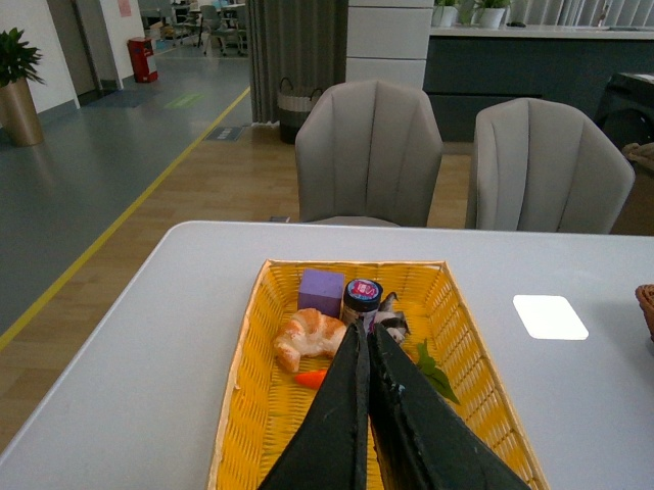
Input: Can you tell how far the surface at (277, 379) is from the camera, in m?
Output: 0.494
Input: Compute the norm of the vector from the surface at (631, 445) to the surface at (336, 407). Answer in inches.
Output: 20.9
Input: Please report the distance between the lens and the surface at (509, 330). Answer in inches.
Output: 23.4
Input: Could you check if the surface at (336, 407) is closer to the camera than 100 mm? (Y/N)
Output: Y
